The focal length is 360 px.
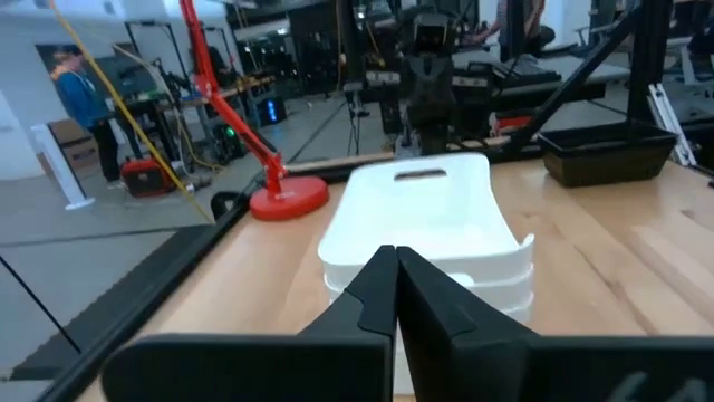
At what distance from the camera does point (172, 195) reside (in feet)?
13.022

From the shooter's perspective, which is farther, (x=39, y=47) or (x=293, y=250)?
(x=39, y=47)

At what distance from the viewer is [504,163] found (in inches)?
26.90

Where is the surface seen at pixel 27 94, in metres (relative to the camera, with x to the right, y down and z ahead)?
(-3.814, -1.261, 4.104)

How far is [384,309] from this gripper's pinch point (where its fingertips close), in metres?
0.042

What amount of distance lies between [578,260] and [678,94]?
3703mm

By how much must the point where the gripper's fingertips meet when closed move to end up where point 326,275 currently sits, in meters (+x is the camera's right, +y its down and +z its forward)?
(-0.032, 0.027, 0.124)

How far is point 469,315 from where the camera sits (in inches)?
2.57

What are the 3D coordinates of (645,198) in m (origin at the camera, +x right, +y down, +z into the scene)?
(0.378, -0.008, 0.473)

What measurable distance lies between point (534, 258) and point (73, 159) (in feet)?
16.844

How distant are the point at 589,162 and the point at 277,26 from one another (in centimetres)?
456.5

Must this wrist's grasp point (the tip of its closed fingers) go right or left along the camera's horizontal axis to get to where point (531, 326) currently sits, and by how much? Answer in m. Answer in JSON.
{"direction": "right", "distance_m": 0.138}

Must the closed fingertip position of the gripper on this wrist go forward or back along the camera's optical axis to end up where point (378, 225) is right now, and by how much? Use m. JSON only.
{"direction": "forward", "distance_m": 0.278}

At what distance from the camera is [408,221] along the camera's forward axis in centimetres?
39.0

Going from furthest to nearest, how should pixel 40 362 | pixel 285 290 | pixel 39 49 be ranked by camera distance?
pixel 39 49
pixel 40 362
pixel 285 290

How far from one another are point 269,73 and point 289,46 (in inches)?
16.17

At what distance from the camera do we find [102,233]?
3234 mm

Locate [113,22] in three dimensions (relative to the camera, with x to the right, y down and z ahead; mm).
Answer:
(-2863, -2105, 4147)

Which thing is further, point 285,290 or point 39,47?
point 39,47

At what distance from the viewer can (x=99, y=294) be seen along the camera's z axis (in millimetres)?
2211

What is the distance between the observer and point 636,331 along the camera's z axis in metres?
0.285

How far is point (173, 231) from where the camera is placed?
9.687 feet

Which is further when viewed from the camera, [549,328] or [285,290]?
[285,290]

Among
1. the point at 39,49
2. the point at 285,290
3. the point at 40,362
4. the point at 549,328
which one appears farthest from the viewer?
the point at 39,49

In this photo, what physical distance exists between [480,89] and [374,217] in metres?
0.271

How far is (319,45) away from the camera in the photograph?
4461 millimetres

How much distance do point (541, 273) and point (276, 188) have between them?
46.4 cm
